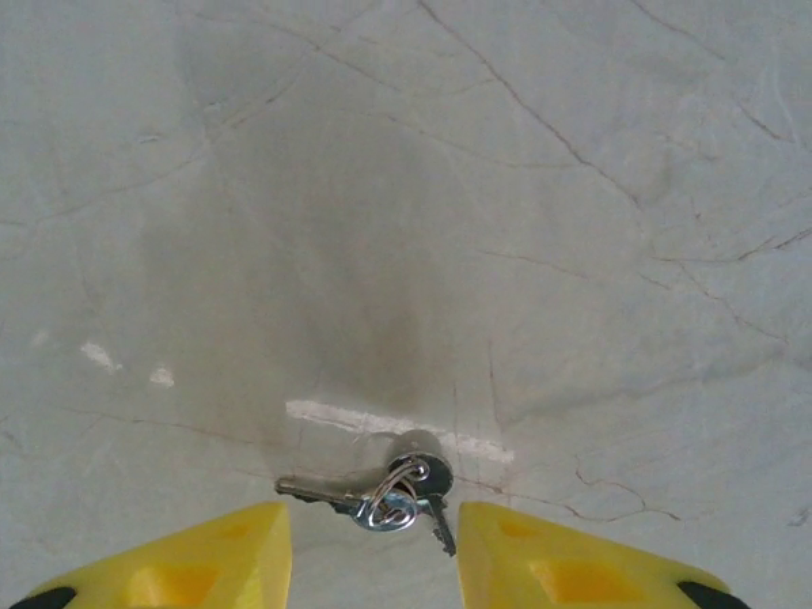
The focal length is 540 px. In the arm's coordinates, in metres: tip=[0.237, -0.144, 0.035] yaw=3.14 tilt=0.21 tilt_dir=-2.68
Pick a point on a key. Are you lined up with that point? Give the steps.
Key: at (378, 498)
Where the gripper would land: (354, 460)
Gap right in the picture ≈ 0.005 m
Gap up in the picture ≈ -0.008 m
Picture right, in the arm's axes = (cos(yaw), sin(yaw)) = (cos(3.14), sin(3.14)) = (-1.000, 0.002)
Picture up, in the arm's axes = (-sin(yaw), cos(yaw)) = (-0.002, -1.000)
Move = gap right × picture right + gap up × picture up = 0.005 × (-1.000, 0.002) + (-0.008) × (-0.002, -1.000) = (-0.005, 0.008) m
Target = tip + move = (0.237, -0.144) + (-0.005, 0.008) = (0.232, -0.136) m
Length of the move = √((-0.005)² + 0.008²) = 0.009 m
Lined up (within 0.02 m)? 0.009 < 0.02, so yes
